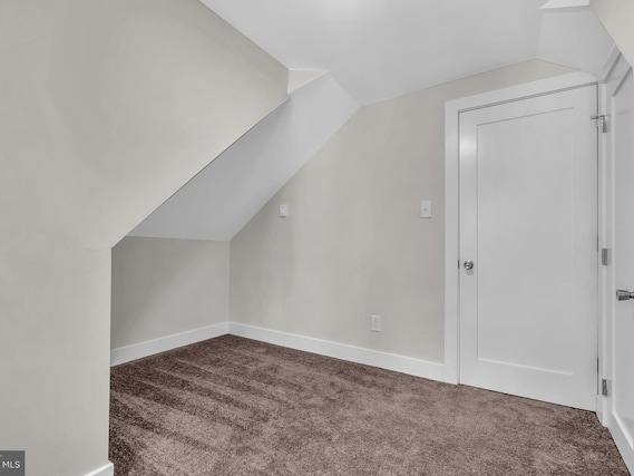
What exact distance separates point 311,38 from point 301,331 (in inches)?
92.6

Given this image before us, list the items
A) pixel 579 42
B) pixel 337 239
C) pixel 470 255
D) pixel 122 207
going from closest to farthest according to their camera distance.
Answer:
1. pixel 122 207
2. pixel 579 42
3. pixel 470 255
4. pixel 337 239

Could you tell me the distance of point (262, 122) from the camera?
2.60 m

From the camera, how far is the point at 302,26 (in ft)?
6.46

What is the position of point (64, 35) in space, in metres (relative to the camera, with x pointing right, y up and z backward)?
(-0.88, 0.70, -1.22)

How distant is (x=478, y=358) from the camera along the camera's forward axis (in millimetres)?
2481

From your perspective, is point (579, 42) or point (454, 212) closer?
point (579, 42)

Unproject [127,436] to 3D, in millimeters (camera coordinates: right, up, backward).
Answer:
(-938, -980, -1751)

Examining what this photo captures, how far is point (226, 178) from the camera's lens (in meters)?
2.91

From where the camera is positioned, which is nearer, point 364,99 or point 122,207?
point 122,207

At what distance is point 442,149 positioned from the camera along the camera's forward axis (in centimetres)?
261

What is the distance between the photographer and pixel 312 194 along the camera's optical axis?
3239 mm

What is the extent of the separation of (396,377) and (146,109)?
2.33m

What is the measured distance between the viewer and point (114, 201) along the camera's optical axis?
4.68ft

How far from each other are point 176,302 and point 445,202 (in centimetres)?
246

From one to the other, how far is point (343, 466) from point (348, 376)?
1079 millimetres

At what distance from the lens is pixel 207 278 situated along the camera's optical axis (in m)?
3.58

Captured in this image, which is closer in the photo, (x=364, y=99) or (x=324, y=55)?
(x=324, y=55)

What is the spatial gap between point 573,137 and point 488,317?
1207mm

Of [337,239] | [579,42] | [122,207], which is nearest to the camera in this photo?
[122,207]

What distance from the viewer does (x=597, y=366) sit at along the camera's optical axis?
211cm

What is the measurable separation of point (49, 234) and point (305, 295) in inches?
89.1

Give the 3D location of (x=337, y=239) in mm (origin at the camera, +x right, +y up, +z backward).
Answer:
(168, -9, -3102)
